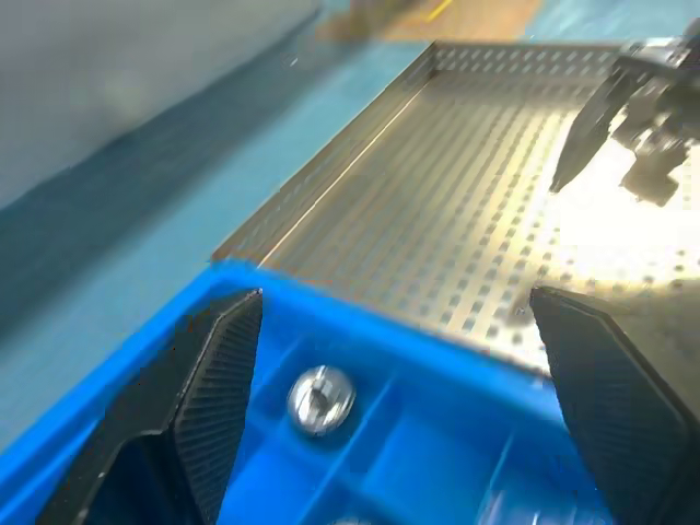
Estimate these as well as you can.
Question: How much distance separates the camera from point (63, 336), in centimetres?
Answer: 32.6 centimetres.

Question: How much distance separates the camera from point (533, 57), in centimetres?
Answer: 46.1 centimetres.

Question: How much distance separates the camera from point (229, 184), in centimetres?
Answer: 44.1 centimetres.

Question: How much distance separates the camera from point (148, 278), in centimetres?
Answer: 35.7 centimetres.

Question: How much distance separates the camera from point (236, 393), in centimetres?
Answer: 8.5 centimetres.

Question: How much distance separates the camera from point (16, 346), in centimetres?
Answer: 32.7 centimetres.

